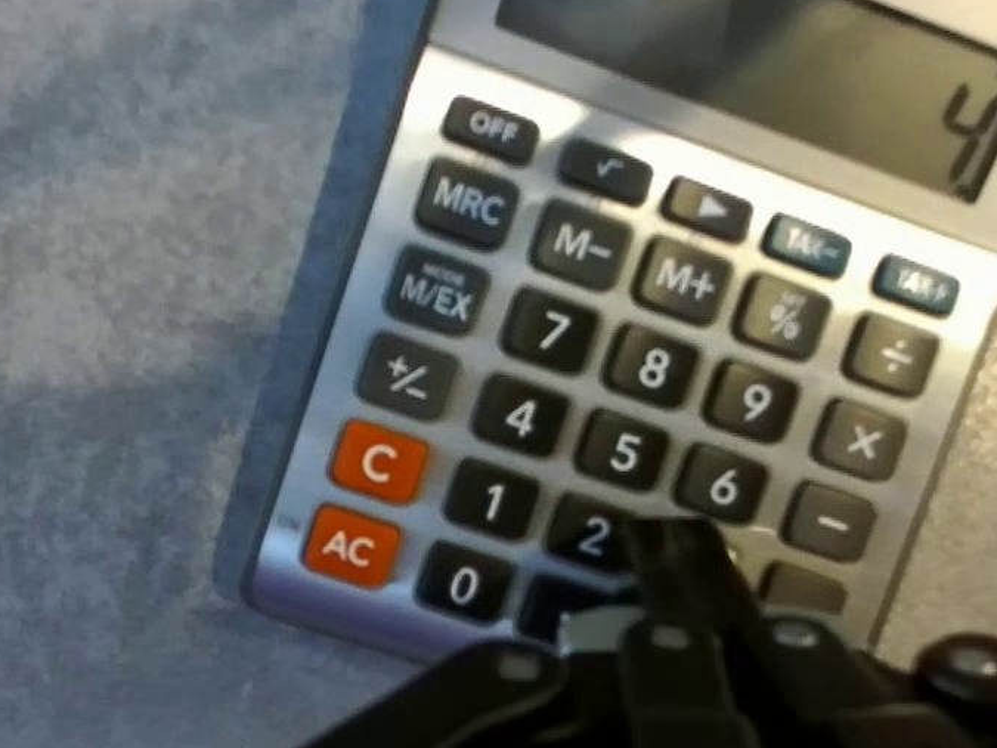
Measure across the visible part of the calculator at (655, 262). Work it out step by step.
Real span ~ 10.1 cm
Opposite edges: (383, 173), (976, 368)
Span in the image = sqrt((976 - 383)**2 + (368 - 173)**2) = 624 px
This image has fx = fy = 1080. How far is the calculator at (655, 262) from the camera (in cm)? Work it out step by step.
Depth = focal length * real span / span in the image = 1080 * 10.1 / 624 = 17.5 cm
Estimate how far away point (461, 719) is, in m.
0.11
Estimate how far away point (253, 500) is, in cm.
18.4
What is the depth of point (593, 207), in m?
0.17
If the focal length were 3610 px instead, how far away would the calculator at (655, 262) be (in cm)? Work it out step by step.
Depth = focal length * real span / span in the image = 3610 * 10.1 / 624 = 58.4 cm
